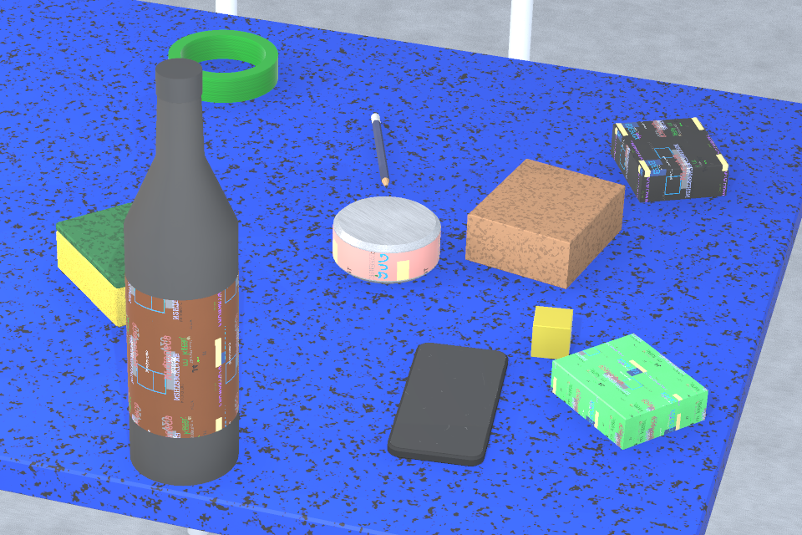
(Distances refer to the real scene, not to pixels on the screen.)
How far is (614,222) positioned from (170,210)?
0.512 m

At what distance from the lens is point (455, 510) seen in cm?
173.2

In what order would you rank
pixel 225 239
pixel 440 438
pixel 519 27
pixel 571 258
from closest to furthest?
1. pixel 225 239
2. pixel 440 438
3. pixel 571 258
4. pixel 519 27

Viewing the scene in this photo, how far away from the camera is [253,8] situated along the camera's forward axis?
4.555 m

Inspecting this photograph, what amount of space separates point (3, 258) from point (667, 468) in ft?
1.852

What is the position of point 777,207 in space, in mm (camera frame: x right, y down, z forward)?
(313, -50, 2107)

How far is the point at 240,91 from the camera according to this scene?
2.234 meters

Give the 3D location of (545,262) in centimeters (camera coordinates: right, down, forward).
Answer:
(11.3, -0.4, 198.2)

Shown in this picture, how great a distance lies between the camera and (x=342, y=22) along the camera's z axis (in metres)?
4.520

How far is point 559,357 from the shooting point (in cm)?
189.7

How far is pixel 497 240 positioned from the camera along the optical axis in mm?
1994

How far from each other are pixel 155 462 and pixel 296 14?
2.860 meters

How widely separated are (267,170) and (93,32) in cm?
30.8

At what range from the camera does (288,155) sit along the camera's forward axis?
2.157 metres

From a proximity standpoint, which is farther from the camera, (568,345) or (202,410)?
(568,345)

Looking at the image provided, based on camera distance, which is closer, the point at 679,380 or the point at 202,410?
the point at 202,410

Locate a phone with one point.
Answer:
(449, 405)

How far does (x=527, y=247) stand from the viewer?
6.507 ft
